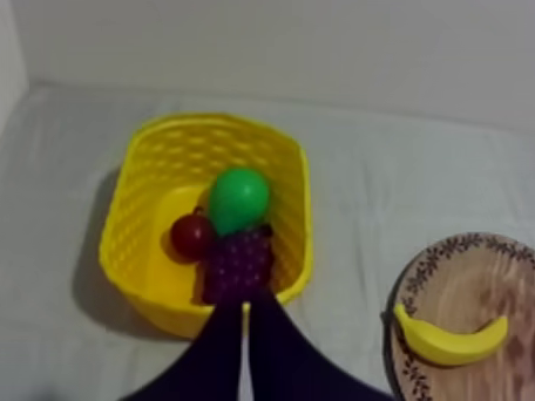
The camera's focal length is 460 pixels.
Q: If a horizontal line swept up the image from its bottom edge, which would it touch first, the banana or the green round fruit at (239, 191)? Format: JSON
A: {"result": "the banana"}
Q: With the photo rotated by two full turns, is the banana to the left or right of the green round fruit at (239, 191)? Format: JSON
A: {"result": "right"}
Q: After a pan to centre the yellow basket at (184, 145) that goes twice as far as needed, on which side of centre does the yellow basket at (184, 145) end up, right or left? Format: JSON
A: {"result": "right"}
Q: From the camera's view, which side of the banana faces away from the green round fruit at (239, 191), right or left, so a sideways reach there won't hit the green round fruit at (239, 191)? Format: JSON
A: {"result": "right"}
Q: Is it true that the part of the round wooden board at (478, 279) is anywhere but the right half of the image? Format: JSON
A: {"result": "no"}
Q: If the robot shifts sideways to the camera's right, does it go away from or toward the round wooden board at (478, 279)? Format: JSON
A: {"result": "toward"}
